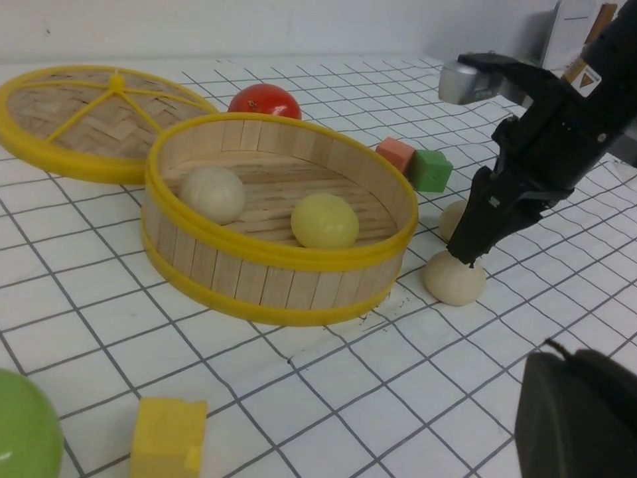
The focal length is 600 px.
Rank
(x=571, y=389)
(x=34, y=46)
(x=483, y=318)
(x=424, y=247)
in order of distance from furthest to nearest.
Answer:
1. (x=34, y=46)
2. (x=424, y=247)
3. (x=483, y=318)
4. (x=571, y=389)

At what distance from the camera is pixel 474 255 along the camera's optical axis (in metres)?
0.47

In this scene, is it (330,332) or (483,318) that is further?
(483,318)

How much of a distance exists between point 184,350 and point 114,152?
22.5cm

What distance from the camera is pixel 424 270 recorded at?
1.698 feet

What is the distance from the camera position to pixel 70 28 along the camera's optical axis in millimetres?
708

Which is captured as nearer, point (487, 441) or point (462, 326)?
point (487, 441)

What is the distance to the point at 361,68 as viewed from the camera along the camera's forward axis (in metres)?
1.02

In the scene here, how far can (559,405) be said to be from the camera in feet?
0.31

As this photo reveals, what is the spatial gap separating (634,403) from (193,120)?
0.47 metres

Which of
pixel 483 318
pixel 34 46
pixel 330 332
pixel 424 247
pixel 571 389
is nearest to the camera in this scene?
pixel 571 389

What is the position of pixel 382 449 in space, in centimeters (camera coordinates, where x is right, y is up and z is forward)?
(3.9, -12.9, 36.5)

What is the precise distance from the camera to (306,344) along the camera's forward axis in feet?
1.40

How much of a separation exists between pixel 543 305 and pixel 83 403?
39.7 cm

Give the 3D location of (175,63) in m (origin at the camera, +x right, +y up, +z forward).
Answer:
(-0.189, 0.233, 0.804)

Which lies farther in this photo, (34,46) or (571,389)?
(34,46)

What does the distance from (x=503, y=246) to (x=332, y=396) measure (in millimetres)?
306

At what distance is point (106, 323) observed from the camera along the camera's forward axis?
39.6 centimetres

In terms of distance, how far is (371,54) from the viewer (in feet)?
3.58

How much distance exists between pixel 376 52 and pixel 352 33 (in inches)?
3.38

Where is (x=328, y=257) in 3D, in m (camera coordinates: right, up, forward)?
(0.007, -0.013, 0.411)

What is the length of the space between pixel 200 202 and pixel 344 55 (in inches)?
26.57

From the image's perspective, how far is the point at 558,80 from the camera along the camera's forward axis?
0.40 meters
